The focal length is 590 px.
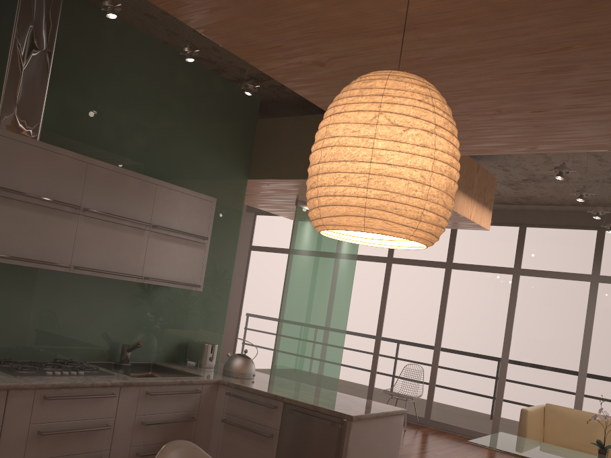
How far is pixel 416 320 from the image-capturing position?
9.07m

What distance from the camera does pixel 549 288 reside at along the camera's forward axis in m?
8.02

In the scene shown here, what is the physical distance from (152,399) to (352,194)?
2.96 meters

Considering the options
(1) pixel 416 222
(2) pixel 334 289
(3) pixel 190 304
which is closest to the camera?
(1) pixel 416 222

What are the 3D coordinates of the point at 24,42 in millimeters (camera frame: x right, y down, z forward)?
(-1645, -1090, 3608)

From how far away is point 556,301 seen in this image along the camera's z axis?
26.0ft

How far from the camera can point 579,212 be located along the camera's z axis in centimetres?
801

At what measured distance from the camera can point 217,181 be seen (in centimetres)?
529

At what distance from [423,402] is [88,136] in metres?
6.44

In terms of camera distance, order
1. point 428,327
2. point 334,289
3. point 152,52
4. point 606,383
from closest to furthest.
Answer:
point 152,52, point 334,289, point 606,383, point 428,327

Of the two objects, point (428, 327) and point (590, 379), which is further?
point (428, 327)

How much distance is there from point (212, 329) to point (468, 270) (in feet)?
15.5

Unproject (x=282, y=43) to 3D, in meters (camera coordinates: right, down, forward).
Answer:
(-0.11, -0.90, 2.98)

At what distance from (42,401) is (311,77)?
7.73ft

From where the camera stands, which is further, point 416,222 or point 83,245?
point 83,245

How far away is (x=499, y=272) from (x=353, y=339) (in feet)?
8.60

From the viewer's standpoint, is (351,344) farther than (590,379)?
Yes

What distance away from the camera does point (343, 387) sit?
378 inches

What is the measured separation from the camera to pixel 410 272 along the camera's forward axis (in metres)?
9.31

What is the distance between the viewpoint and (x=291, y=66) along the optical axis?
3.24m

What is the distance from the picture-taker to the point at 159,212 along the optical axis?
4.32 meters

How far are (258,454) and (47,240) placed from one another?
78.8 inches

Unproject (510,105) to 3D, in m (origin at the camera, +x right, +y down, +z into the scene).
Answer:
(1.12, -0.67, 3.30)
